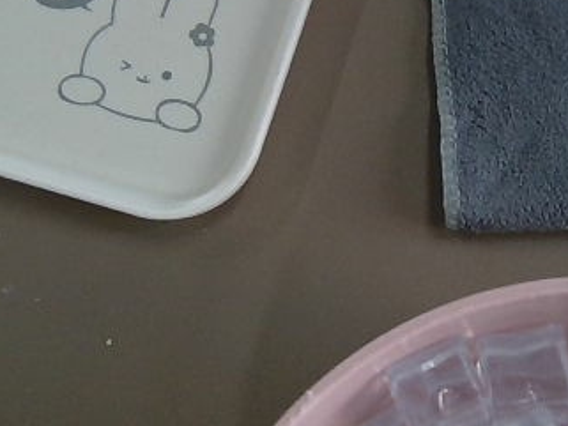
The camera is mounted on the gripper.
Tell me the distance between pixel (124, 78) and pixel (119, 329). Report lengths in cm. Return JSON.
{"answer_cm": 10}

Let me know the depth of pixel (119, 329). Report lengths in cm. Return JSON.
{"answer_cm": 31}

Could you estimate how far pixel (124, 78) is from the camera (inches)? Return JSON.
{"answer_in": 13}

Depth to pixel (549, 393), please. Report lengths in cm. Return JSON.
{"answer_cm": 21}

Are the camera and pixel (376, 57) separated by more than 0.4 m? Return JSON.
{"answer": false}

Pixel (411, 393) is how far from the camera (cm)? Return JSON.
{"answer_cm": 21}

